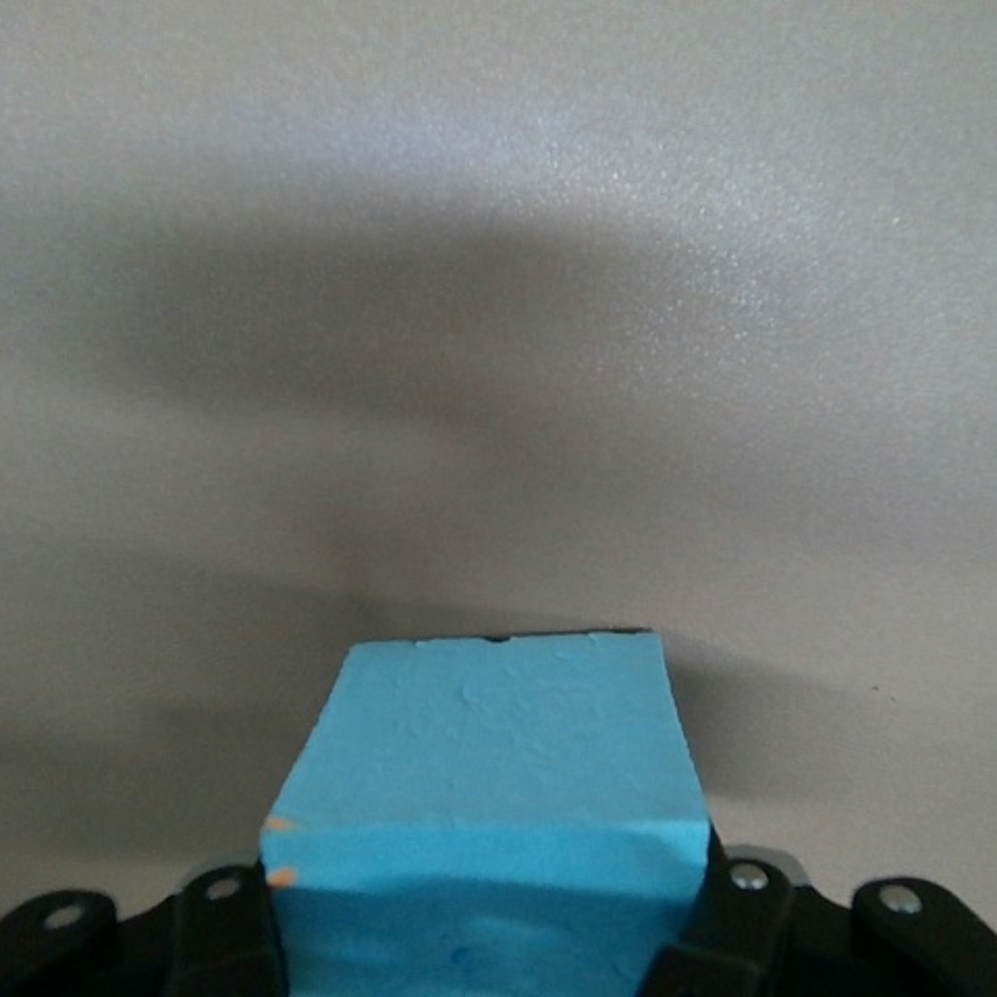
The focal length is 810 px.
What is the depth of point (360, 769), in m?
0.120
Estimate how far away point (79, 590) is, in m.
0.155
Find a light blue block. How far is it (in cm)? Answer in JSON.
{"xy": [487, 825], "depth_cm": 10.8}
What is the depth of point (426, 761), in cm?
12.2
